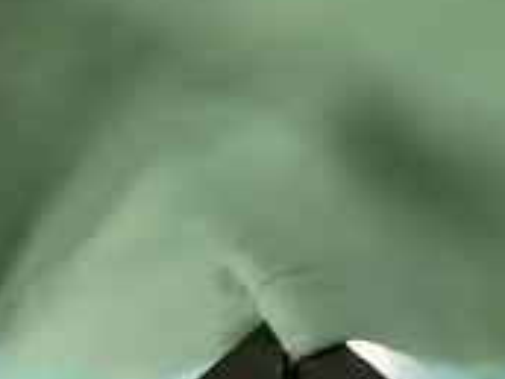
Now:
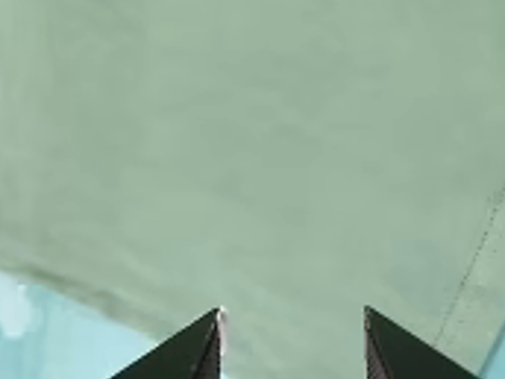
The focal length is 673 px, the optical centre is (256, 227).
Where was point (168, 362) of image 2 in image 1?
on the gripper
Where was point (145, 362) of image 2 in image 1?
on the gripper
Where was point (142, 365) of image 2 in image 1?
on the gripper
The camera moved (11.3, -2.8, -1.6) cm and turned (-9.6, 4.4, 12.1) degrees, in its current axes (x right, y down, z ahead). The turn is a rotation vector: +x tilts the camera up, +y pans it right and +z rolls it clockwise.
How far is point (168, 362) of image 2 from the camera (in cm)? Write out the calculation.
Same point in image 1: it moves with the camera, so can't triangulate
Depth ≈ 13.2 cm
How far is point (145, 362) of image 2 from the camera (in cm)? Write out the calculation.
Same point in image 1: it moves with the camera, so can't triangulate
Depth ≈ 13.1 cm
